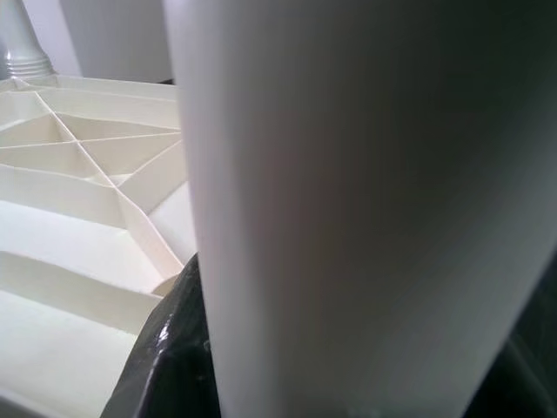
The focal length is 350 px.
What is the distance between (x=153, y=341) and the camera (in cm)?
6.0

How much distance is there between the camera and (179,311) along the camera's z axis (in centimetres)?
6.3

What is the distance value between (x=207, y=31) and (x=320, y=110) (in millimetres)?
20

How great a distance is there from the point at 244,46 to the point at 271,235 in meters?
0.027

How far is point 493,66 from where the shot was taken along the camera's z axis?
4.1 cm

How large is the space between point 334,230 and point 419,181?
0.52 inches

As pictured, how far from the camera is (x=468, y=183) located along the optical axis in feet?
0.156

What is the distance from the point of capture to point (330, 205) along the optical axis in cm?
4.9

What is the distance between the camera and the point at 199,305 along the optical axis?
64 mm

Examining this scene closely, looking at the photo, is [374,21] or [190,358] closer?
[374,21]

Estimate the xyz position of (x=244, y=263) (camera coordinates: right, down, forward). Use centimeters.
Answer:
(-0.6, 1.0, 5.7)

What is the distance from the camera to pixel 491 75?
4.1cm

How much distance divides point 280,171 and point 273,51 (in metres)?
0.016

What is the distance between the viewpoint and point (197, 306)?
6.4cm

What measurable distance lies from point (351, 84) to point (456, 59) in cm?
1.2

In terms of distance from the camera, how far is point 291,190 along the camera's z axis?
0.163ft

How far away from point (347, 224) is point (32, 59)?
1.865 ft

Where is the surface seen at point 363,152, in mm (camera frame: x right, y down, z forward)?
(11, -7, 45)

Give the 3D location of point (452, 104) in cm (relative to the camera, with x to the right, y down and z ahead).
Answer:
(2.1, -1.2, 4.2)
